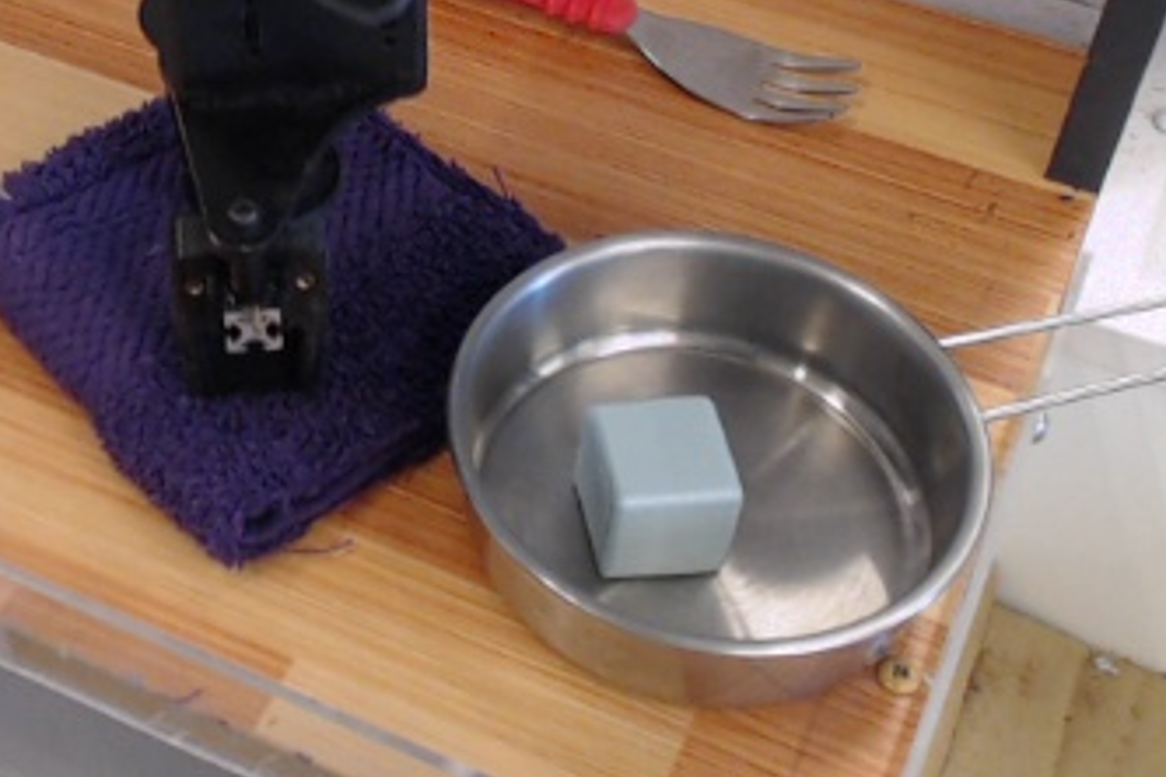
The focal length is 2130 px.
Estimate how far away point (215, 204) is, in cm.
36.4
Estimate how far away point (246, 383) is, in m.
0.412
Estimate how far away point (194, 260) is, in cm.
37.5
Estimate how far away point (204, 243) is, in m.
0.377
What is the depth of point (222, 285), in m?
0.378
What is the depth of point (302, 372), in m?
0.411
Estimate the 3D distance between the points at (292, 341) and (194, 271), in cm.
3.7
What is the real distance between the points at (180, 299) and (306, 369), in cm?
3.9
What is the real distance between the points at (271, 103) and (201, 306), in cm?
3.9
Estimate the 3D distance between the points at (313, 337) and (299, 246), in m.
0.024
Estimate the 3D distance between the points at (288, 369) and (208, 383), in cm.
1.7
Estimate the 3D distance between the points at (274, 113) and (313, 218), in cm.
2.0
